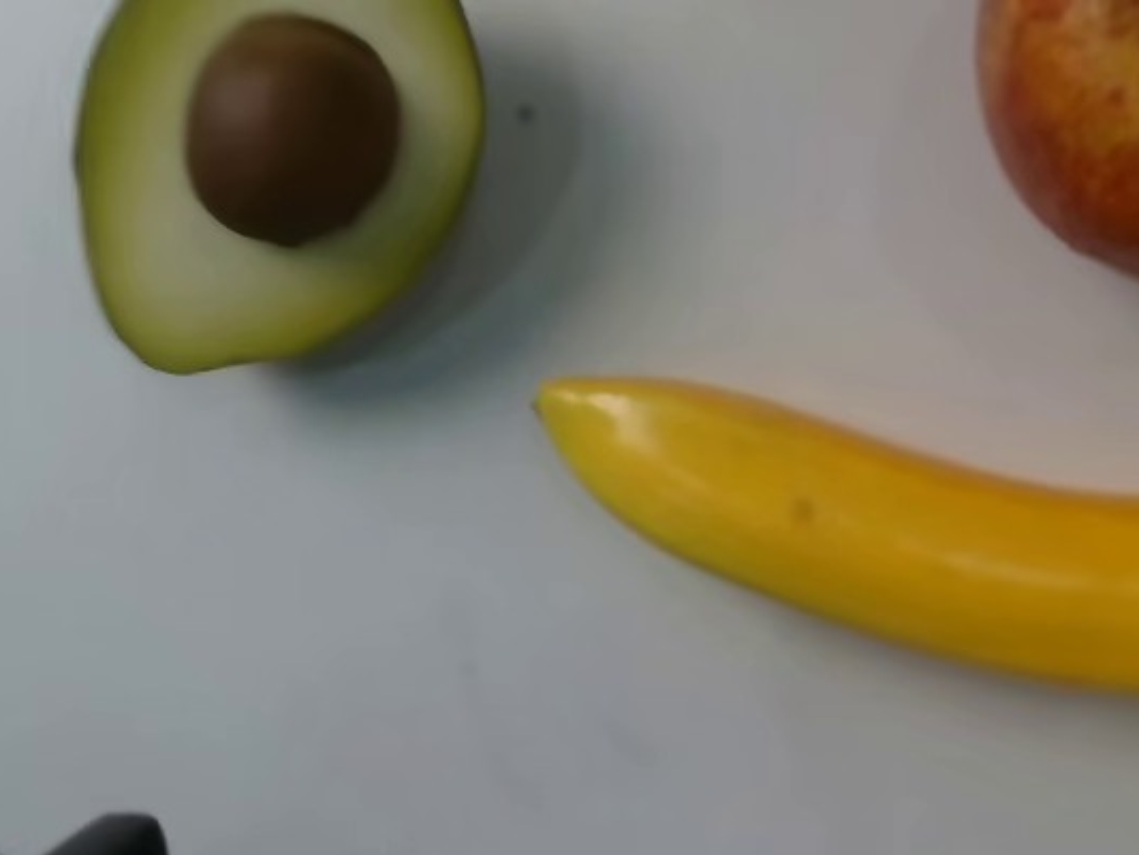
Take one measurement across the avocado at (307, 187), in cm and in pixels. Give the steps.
Real size ≈ 6.5 cm
Opposite edges: (77, 187), (469, 187)
Size in pixels = 469 - 77 = 392 px
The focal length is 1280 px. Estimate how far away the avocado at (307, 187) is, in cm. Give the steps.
Distance = focal length × real size / size in pixels = 1280 × 6.5 / 392 = 21.2 cm
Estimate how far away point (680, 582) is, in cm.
25.9
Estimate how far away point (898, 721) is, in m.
0.258
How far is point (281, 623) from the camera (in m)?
0.271
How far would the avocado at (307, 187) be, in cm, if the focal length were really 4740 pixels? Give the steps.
Distance = focal length × real size / size in pixels = 4740 × 6.5 / 392 = 78.6 cm
